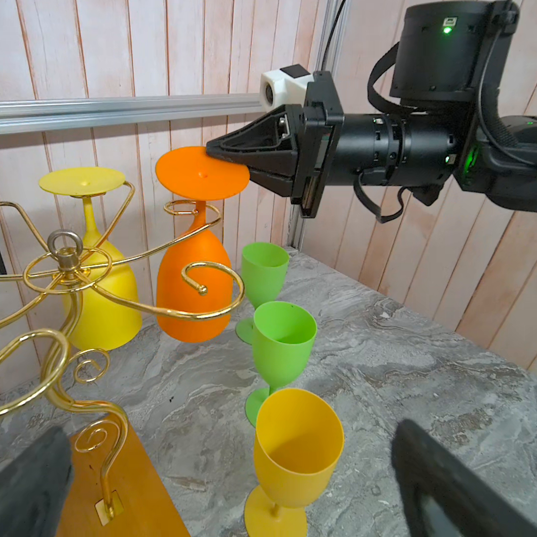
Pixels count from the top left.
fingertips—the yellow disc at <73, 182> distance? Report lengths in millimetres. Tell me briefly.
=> Approximately 265mm.
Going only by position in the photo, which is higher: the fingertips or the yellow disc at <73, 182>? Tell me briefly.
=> In the photo, the yellow disc at <73, 182> appears higher than the fingertips.
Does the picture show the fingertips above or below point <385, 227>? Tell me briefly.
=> In the picture, the fingertips are below point <385, 227>.
